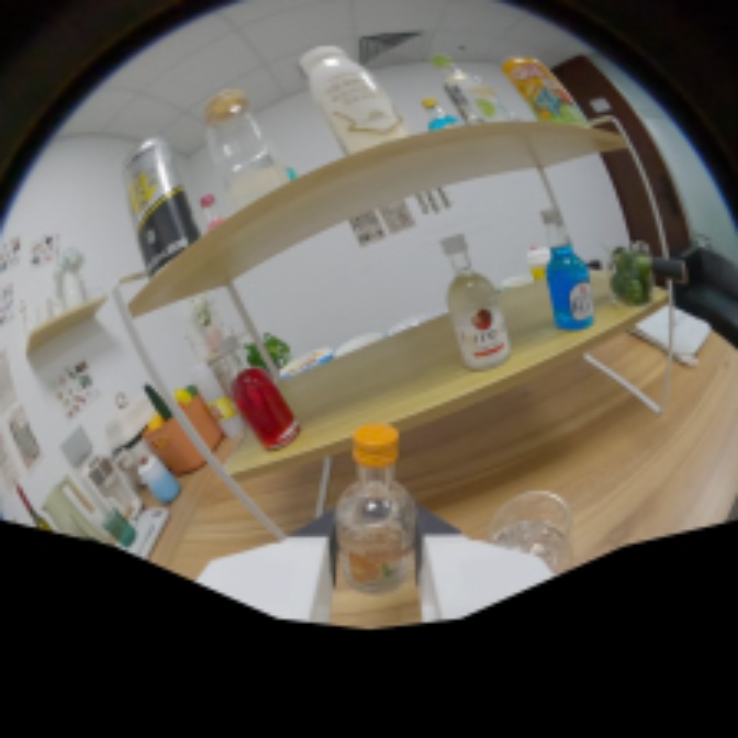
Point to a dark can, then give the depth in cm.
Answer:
(156, 205), 14.4 cm

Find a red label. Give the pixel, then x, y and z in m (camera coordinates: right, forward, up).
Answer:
(479,321), at (0.076, 0.186, 0.034)

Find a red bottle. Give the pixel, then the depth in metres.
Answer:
(265,410), 0.215 metres

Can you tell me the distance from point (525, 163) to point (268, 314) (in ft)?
6.657

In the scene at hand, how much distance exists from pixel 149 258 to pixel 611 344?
65.0cm

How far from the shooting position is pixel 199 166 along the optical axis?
1.515m

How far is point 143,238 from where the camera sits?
0.151 metres

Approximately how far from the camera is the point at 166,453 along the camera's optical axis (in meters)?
0.590

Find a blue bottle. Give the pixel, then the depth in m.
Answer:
[571,288], 0.175 m

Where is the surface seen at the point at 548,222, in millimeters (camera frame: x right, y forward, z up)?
(139, 168, 116)

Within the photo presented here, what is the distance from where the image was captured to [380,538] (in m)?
0.100

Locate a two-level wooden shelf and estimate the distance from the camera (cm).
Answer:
(413,370), 25.7 cm

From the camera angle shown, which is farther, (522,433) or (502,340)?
(522,433)

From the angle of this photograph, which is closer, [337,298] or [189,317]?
[189,317]

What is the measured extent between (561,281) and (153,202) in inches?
12.78

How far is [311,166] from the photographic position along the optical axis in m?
1.608

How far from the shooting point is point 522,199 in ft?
5.476

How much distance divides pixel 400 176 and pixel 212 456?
0.907 ft

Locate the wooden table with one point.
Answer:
(545,453)

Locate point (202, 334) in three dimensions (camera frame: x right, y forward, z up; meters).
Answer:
(-0.850, 1.290, 0.187)

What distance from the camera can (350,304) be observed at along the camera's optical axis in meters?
2.008

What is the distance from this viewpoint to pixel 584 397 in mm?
324

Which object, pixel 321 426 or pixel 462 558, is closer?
pixel 462 558
